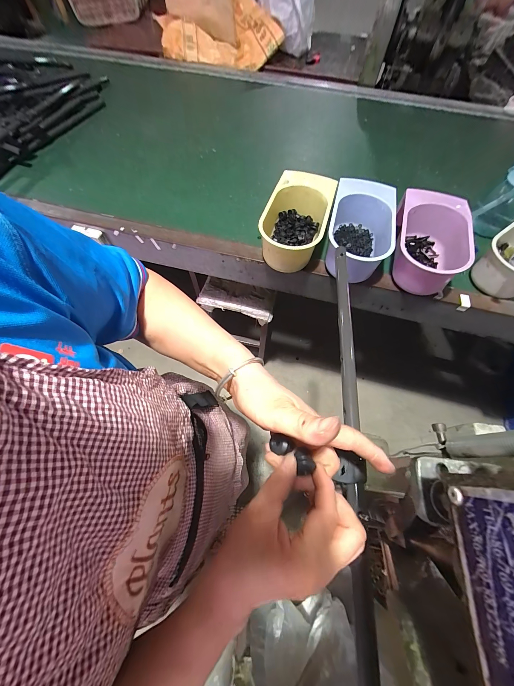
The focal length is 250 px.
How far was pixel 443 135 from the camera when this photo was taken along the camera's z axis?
2.908 feet

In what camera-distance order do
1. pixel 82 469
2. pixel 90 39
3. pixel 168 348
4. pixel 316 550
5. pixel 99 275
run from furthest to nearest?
pixel 90 39
pixel 168 348
pixel 99 275
pixel 316 550
pixel 82 469

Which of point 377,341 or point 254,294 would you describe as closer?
point 254,294

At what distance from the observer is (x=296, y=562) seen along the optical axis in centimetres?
18.3

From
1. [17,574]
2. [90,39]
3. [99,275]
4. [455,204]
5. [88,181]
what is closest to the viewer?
[17,574]

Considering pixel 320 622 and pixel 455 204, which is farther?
pixel 320 622

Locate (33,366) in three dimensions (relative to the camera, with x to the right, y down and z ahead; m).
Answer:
(-0.127, 0.013, 0.143)

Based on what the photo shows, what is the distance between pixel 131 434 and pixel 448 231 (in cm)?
79.6

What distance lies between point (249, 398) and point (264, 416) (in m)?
0.022

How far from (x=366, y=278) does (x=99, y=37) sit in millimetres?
1711

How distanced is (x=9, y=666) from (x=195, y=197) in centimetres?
83.2

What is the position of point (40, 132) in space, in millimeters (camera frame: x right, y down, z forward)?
(-656, -639, 764)

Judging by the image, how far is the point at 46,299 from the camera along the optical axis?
0.171 metres

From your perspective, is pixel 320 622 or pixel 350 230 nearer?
pixel 350 230

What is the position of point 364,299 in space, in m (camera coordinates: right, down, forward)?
(0.267, -0.109, 0.626)

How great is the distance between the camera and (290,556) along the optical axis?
0.185 m

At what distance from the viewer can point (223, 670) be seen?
2.195 ft

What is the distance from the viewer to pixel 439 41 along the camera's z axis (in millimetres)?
894

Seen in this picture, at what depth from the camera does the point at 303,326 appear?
1.388 metres

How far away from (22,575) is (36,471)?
0.146 ft

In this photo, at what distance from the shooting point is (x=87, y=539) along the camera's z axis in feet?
0.519

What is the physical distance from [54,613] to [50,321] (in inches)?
6.47

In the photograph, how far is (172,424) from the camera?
246mm
